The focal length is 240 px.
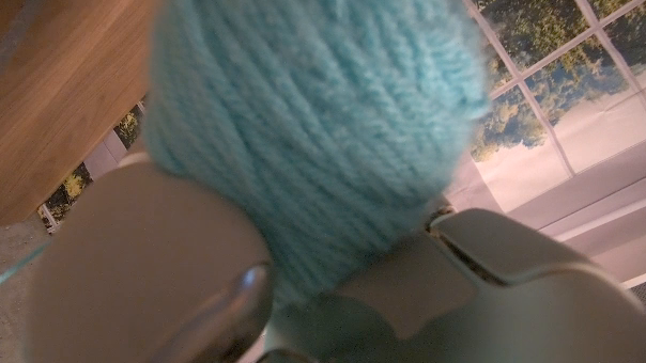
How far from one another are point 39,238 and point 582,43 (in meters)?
1.389

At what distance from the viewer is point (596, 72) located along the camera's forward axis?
0.418 meters

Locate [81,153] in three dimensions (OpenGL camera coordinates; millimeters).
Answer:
(-676, 72, -652)

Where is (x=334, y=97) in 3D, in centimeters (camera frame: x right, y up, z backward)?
(0.3, 1.9, -6.1)

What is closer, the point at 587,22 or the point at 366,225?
the point at 366,225

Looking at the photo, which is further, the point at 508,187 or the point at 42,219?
the point at 42,219

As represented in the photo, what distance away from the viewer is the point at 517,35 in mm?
439

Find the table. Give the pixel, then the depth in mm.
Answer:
(48, 85), 450 mm

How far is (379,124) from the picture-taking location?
0.063 m

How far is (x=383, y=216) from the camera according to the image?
67 millimetres

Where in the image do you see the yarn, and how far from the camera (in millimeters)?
(317,128), 62 millimeters

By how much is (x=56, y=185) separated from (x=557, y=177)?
1.256 meters

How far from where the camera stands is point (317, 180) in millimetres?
63

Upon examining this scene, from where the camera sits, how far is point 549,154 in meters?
0.440

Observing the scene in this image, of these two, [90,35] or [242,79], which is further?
[90,35]

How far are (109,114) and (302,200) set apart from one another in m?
0.778

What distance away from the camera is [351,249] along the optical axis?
67mm

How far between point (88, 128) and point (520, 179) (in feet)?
3.227

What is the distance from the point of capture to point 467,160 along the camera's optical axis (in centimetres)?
47.0
